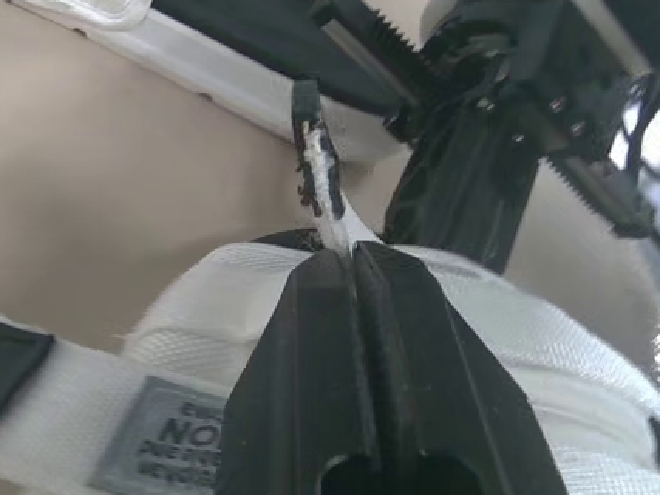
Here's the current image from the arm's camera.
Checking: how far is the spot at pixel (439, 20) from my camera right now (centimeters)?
19.3 cm
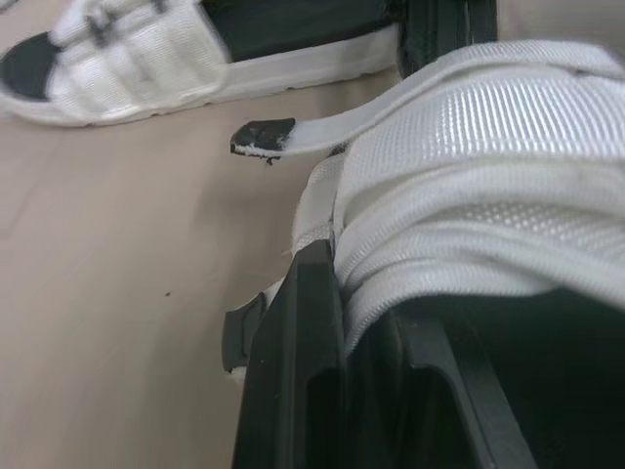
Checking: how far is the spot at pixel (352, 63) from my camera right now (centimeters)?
21.3 cm
